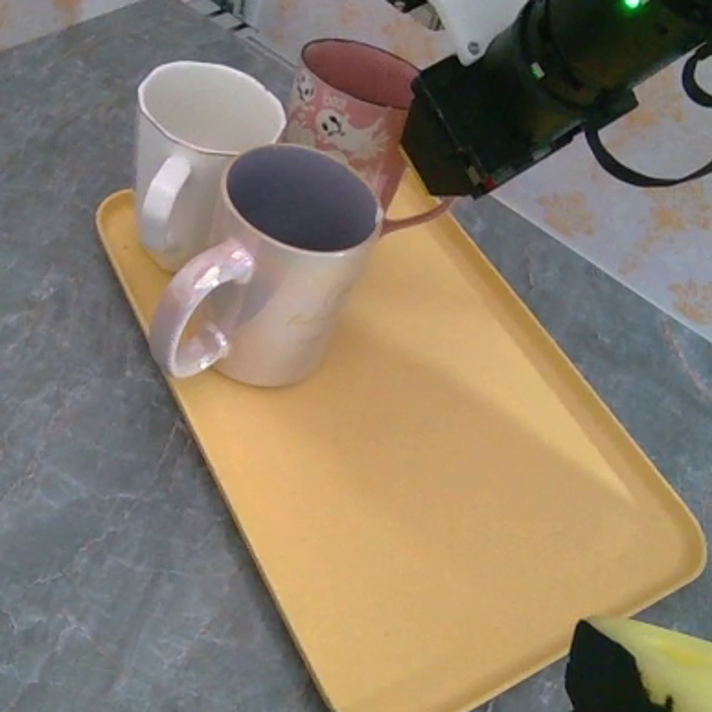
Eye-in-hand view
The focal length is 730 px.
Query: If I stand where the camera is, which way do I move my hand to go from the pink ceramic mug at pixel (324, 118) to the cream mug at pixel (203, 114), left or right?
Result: left
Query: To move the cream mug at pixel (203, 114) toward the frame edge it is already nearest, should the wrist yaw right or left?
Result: right
